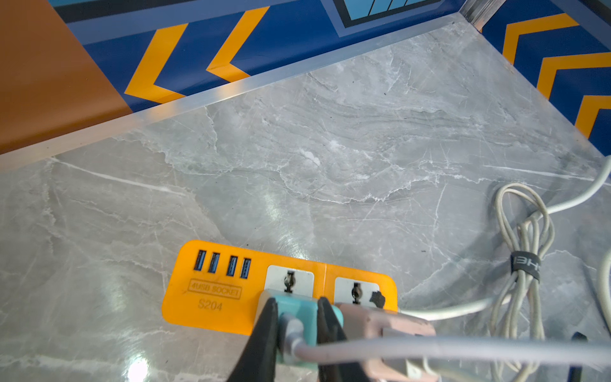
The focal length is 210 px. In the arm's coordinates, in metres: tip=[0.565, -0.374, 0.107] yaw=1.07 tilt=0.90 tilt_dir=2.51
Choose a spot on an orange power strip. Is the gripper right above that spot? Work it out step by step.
Orange power strip: pixel (212, 290)
Going straight down, the gripper lands at: (297, 307)
Gap right in the picture ≈ -0.048 m
Gap up in the picture ≈ 0.007 m
Picture right, in the arm's axes = (cos(yaw), sin(yaw)) = (cos(1.07), sin(1.07)) = (0.480, 0.877)
Picture up, in the arm's axes = (-sin(yaw), cos(yaw)) = (-0.877, 0.480)
Move = gap right × picture right + gap up × picture up = -0.048 × (0.480, 0.877) + 0.007 × (-0.877, 0.480) = (-0.029, -0.039) m
Goal = tip + move = (0.565, -0.374) + (-0.029, -0.039) = (0.536, -0.413) m
Length of the move = √((-0.029)² + (-0.039)²) = 0.049 m
Lined up (within 0.02 m)? 0.049 ≥ 0.02, so no
